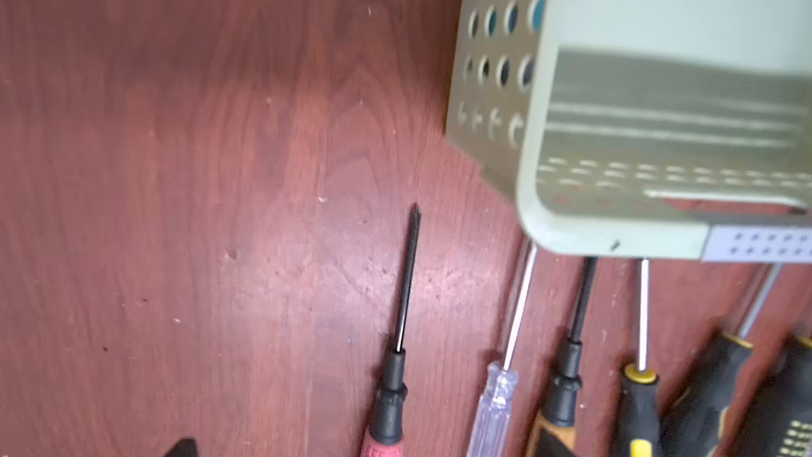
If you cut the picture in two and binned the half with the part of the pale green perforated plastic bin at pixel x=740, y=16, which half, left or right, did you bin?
Right.
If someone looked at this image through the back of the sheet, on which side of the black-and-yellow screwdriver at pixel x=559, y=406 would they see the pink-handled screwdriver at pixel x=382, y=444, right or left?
Right.
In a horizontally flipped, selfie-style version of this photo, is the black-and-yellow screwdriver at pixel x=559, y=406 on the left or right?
Left.
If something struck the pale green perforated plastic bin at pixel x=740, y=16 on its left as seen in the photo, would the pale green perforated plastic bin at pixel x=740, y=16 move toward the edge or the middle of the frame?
The edge.
